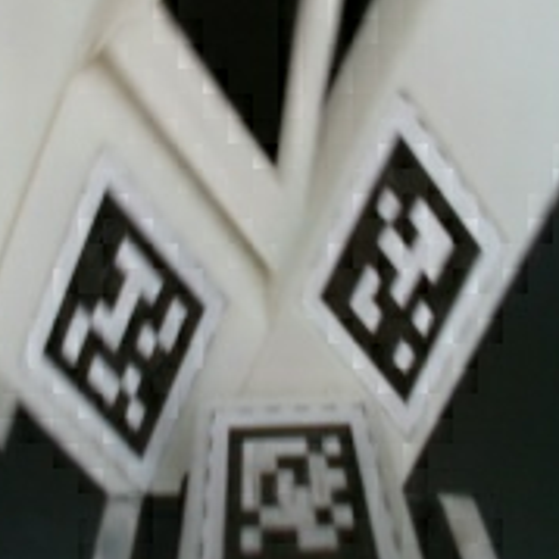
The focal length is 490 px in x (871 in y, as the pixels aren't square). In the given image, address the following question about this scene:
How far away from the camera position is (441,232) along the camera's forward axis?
0.084m

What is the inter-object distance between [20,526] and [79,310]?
0.146 meters

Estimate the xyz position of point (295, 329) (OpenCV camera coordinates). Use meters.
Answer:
(0.003, 0.005, 0.085)

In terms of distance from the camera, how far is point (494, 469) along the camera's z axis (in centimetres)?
19.7

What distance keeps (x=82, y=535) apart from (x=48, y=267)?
0.140m

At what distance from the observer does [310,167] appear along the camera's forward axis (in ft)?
0.299

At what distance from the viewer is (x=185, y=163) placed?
0.084 metres

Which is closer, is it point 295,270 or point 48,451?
point 295,270

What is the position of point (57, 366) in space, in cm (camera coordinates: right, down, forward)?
(-3.7, 0.8, 8.2)

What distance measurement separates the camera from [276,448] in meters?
0.073

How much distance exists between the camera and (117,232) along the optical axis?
3.13 inches

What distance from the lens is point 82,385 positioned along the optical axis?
8.3 centimetres

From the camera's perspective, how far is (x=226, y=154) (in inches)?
3.44

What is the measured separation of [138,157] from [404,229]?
44 mm

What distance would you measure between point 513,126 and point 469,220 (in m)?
0.011

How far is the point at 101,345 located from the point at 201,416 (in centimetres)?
1.8

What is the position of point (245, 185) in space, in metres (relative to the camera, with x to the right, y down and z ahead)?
(-0.006, -0.010, 0.088)

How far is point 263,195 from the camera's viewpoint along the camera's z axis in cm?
8.9

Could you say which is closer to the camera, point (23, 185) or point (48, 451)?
point (23, 185)
